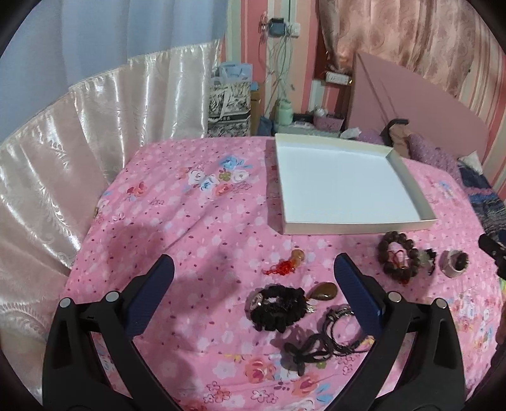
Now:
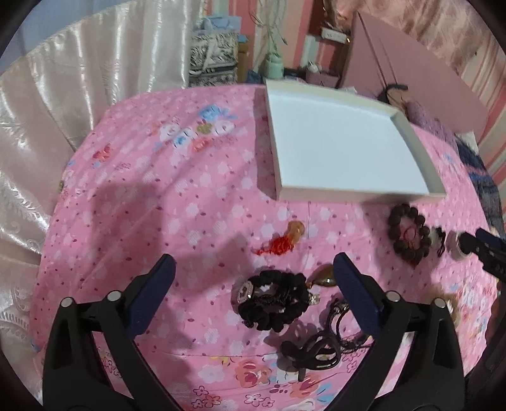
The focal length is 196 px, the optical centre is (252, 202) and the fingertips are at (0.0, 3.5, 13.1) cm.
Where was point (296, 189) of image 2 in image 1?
[298, 224]
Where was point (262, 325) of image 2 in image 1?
[269, 325]
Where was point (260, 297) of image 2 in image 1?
[268, 305]
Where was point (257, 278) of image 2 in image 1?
[266, 291]
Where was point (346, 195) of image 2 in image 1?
[340, 228]
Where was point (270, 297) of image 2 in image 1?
[276, 305]
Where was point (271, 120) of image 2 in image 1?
[279, 169]
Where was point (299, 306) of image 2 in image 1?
[299, 311]
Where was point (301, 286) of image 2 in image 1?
[300, 297]
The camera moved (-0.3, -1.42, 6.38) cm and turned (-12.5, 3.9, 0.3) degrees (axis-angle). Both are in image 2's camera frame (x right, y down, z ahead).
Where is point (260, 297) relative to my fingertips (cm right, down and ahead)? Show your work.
Match in image 1: (268, 305)
Lens distortion: too large to triangulate
Depth by eye ≈ 16.1 cm
Right of the camera ≈ 0.7 cm
Down from the camera ≈ 8.6 cm
From the fingertips = (right, down, depth) − fingertips = (0.7, 8.6, 16.1) − (0.0, 3.5, 13.1) = (0.7, 5.1, 3.0) cm
Between the fingers? no
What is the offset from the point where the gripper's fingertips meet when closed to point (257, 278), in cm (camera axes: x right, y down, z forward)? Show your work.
Match in image 1: (266, 291)
Lens distortion: too large to triangulate
Depth by eye ≈ 17.5 cm
Right of the camera ≈ 0.5 cm
Down from the camera ≈ 7.2 cm
From the fingertips = (right, down, depth) − fingertips = (0.5, 7.2, 17.5) − (0.0, 3.5, 13.1) = (0.5, 3.7, 4.4) cm
Between the fingers? no
